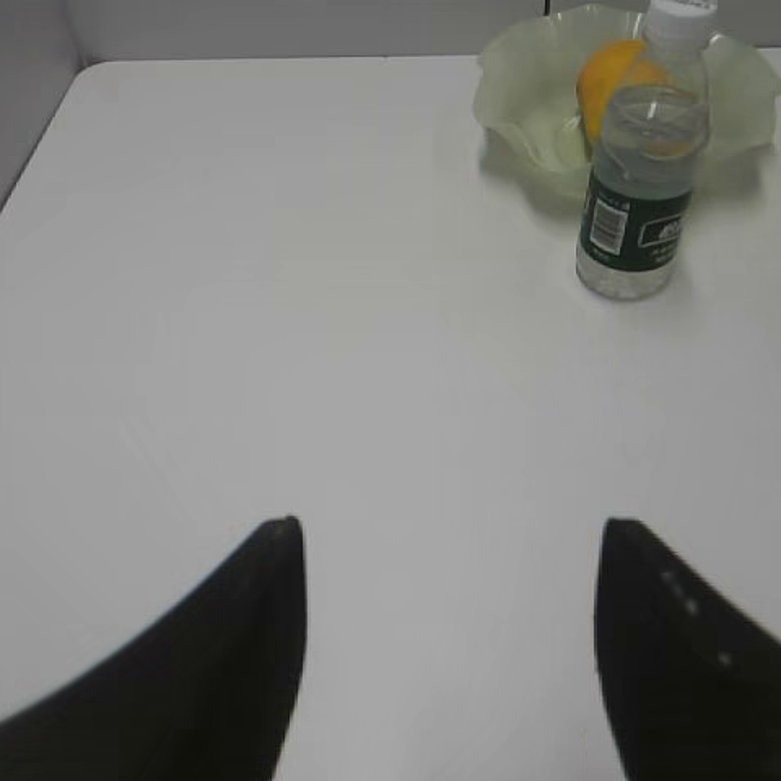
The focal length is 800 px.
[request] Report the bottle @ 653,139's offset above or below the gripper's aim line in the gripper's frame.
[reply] 3.5cm up.
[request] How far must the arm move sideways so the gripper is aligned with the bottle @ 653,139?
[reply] 10.8cm to the right.
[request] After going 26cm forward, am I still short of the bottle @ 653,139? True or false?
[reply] True.
